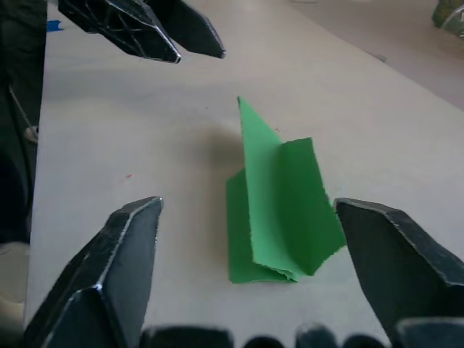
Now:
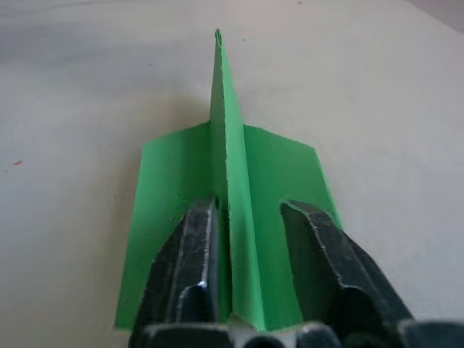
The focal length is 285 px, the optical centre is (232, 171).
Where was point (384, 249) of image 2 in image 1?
hidden
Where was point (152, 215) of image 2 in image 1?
[236, 208]
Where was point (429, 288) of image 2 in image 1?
hidden
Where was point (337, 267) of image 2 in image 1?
on the gripper
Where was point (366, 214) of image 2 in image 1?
hidden
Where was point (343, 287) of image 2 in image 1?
on the gripper
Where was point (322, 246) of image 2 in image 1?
on the gripper
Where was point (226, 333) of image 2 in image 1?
on the gripper
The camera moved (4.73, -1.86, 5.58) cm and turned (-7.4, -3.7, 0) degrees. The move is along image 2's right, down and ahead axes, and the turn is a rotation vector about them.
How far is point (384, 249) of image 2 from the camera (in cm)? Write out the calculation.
Match in image 1: hidden, so can't triangulate
Estimated depth ≈ 11.9 cm
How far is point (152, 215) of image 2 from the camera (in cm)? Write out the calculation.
Match in image 1: (236, 208)
Lens distortion: small
Corrected for the turn = (236, 208) rotated by (7.4, 3.7, 0) degrees = (254, 171)
Disparity in x = 254 − 152 = 102 px
Pixels from centre = 254 − 232 = 22 px
Depth = (focal length × move right − pixels from centre × move ahead) ÷ disparity = (285 × 4.73 − 22 × 5.58) ÷ 102 = (1348.05 − 122.76) ÷ 102 = 1225.29 ÷ 102 = 12.0 cm
